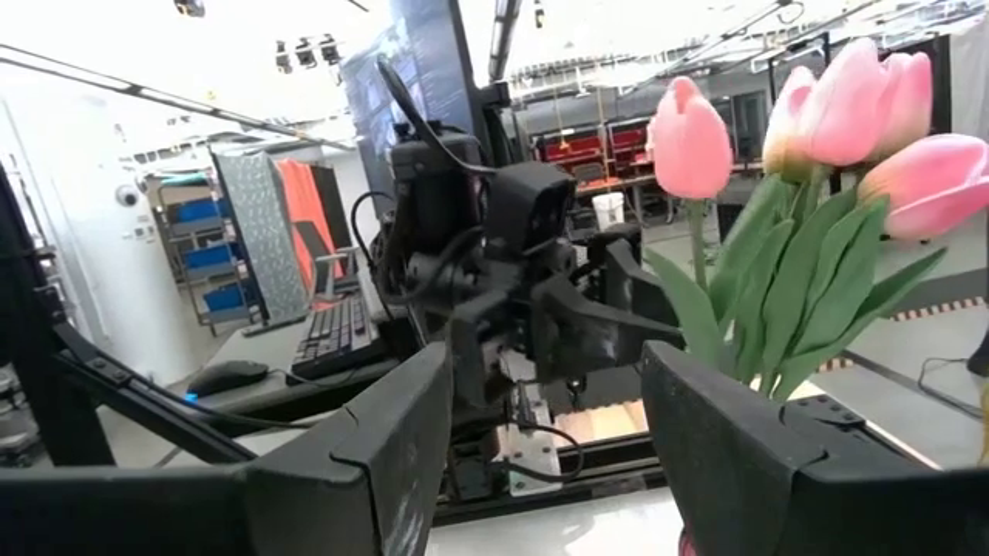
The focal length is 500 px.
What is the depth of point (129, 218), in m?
3.644
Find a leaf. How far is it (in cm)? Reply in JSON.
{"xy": [685, 294], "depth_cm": 22.9}
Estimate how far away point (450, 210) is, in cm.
33.7
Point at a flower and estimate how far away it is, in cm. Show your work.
Location: (932, 178)
Opposite edges: (908, 147), (957, 224)
Span in the image = √((957 - 908)² + (224 - 147)²) = 91 px
True span ≈ 3.6 cm
Distance from the camera = focal length × true span / span in the image = 500 × 3.6 / 91 = 19.8 cm
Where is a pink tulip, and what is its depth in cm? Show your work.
Location: (850, 99)
Opposite edges: (816, 86), (885, 121)
Span in the image = √((885 - 816)² + (121 - 86)²) = 77 px
True span ≈ 3.2 cm
Distance from the camera = focal length × true span / span in the image = 500 × 3.2 / 77 = 20.8 cm
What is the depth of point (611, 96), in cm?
462.7
